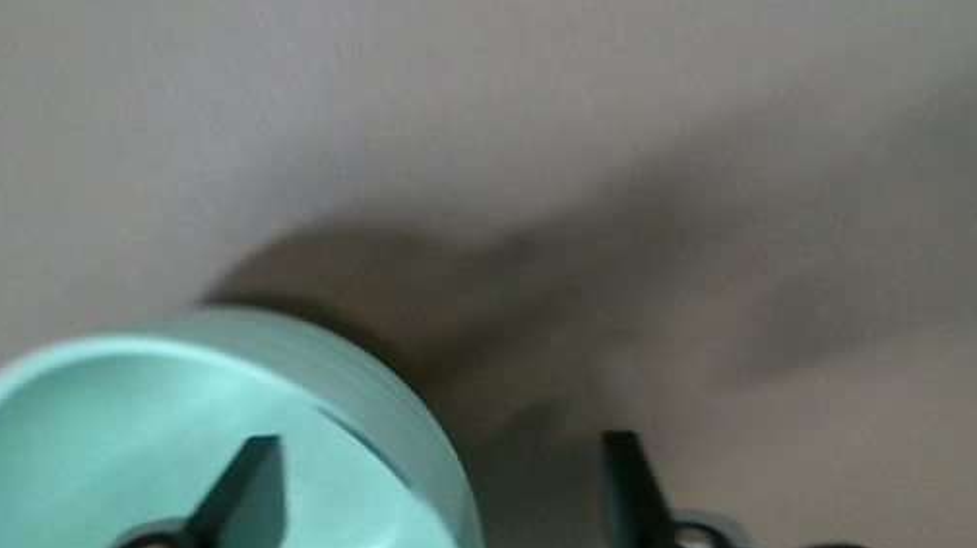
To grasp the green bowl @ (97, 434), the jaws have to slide left.
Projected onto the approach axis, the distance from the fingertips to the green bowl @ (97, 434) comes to 2.7 centimeters.
